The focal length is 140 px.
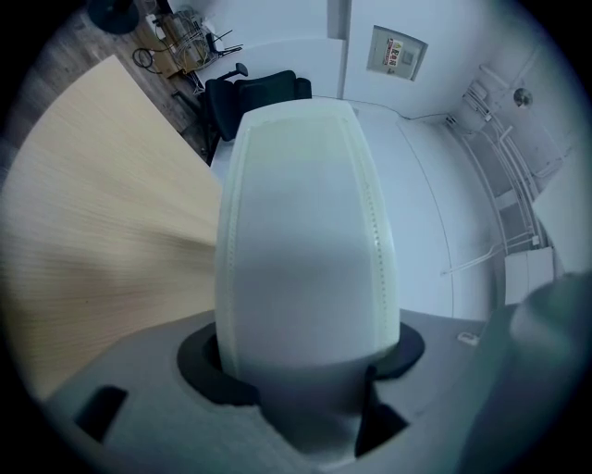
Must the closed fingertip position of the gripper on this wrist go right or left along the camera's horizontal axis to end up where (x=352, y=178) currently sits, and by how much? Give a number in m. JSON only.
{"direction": "right", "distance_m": 0.020}

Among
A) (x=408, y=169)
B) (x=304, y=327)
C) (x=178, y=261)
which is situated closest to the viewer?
(x=304, y=327)

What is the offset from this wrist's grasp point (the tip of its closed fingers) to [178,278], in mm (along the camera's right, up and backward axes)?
(-231, -28, -94)

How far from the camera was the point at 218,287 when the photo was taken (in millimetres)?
65

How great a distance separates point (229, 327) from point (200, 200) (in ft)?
1.051

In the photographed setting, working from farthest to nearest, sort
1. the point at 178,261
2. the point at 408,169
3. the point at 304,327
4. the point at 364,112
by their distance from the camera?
the point at 364,112 → the point at 408,169 → the point at 178,261 → the point at 304,327

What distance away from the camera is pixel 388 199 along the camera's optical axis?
0.976 meters

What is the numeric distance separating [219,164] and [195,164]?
3.883 ft

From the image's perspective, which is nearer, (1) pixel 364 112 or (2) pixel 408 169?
(2) pixel 408 169

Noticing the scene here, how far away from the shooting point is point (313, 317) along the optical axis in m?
0.062

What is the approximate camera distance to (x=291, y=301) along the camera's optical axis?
64 millimetres

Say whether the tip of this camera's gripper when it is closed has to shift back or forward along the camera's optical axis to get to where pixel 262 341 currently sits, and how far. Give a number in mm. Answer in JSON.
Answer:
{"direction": "back", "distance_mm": 48}

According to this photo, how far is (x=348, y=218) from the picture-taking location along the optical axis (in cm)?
6.6

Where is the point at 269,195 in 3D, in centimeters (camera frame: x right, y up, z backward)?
(-1.5, 2.0, -6.9)

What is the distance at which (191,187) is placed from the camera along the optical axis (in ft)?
0.828

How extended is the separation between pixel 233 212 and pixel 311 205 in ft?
0.133

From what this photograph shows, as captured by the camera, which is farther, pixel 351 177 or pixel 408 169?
pixel 408 169

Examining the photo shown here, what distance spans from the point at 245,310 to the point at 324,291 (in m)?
0.041

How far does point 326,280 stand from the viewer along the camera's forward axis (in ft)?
0.209

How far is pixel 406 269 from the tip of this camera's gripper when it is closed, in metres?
1.067

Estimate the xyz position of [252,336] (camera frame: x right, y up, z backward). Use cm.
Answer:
(-2.5, -5.5, -6.3)

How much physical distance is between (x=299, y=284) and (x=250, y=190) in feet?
0.178

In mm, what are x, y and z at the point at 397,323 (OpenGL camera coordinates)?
(54, -49, -60)

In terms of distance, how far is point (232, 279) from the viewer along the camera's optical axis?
6.6 cm

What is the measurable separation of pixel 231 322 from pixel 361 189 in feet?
0.324

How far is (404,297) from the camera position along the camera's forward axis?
2.601ft
